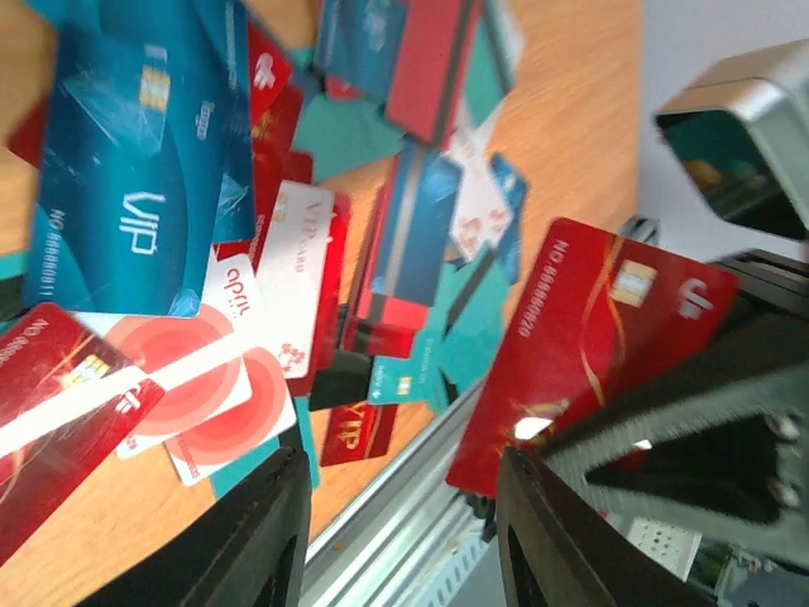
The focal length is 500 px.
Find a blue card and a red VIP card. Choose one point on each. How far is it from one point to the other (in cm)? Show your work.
Blue card: at (130, 176), depth ~ 16.0 cm
Red VIP card: at (73, 395), depth ~ 16.3 cm
Offset across the image ~ 7.5 cm
Depth offset = 16.3 - 16.0 = 0.3 cm
Straight-line distance = sqrt(offset across the image**2 + depth offset**2) = sqrt(7.5**2 + 0.3**2) = 7.5 cm
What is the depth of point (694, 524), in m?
0.14
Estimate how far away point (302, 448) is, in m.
0.25
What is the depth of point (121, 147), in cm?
15.7
